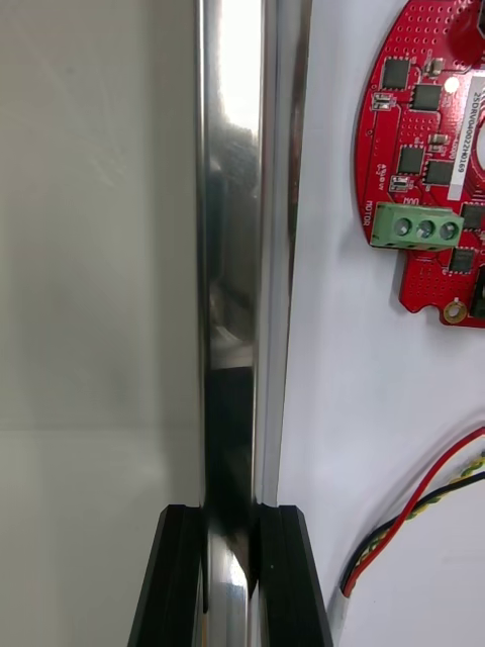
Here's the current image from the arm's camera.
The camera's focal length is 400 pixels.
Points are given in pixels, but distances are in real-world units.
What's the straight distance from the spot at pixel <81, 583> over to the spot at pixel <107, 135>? 0.133 m.
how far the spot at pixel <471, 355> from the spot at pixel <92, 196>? 0.111 m.
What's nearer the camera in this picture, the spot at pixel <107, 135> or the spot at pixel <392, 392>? The spot at pixel <107, 135>.
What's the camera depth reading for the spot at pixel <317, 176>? 0.095 m.
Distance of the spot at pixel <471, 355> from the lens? 0.114 m.
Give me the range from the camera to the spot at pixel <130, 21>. 0.083 m.
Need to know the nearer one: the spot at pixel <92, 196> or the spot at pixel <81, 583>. The spot at pixel <92, 196>.
